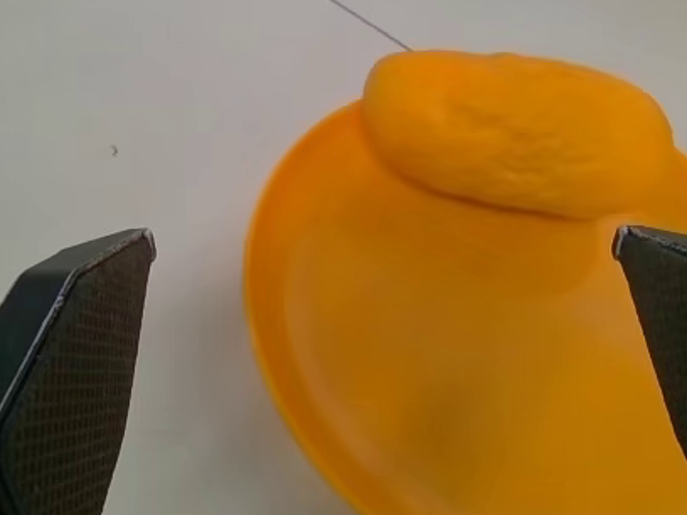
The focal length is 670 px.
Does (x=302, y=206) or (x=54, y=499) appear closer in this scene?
(x=54, y=499)

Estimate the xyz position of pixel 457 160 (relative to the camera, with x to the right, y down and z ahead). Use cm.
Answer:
(4.1, -3.5, 24.2)

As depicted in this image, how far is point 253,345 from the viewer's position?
0.674ft

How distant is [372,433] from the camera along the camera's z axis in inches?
8.11

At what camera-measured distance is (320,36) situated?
0.328m

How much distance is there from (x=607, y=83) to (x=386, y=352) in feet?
0.400

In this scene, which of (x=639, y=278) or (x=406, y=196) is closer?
(x=639, y=278)

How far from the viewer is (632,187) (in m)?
0.244

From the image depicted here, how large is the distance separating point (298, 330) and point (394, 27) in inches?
7.67

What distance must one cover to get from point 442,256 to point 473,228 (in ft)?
0.066

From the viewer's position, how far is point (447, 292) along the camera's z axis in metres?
0.242

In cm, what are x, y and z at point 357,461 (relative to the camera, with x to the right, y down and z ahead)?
(0.4, 5.9, 19.9)

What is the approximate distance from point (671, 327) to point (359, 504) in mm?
115

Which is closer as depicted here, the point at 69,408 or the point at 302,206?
the point at 69,408

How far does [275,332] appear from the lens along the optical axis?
21.5cm

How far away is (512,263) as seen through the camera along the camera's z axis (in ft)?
0.832

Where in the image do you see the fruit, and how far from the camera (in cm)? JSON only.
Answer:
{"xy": [521, 130], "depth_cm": 23.3}

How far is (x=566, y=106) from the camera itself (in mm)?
232
